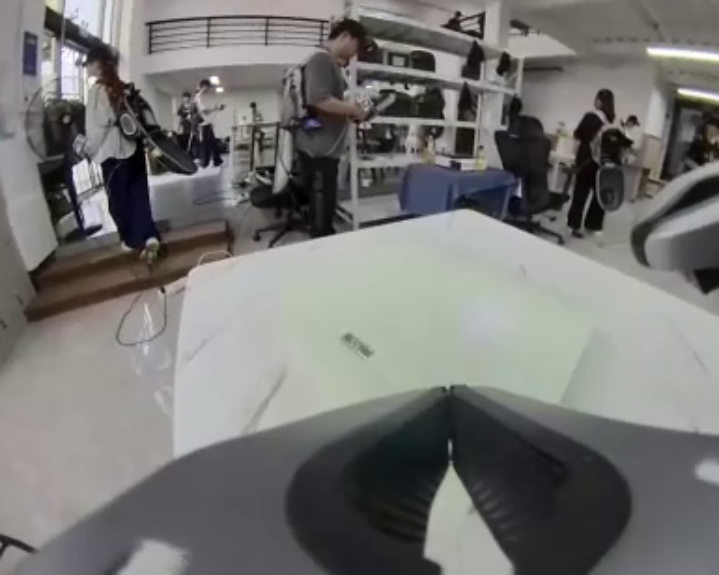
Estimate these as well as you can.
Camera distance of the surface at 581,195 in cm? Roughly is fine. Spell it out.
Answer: two hundred twenty centimetres
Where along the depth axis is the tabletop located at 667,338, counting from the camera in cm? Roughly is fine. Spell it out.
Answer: twenty-four centimetres
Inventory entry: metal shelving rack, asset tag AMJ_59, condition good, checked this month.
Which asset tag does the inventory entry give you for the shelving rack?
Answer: The asset tag for the shelving rack is AMJ_59.
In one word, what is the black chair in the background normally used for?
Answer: Sitting
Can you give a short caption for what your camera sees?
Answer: People working in a busy indoor workspace
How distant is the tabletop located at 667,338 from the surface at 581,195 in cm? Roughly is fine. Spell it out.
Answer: two hundred eighty-seven centimetres
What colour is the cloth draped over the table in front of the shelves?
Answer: The cloth is blue.
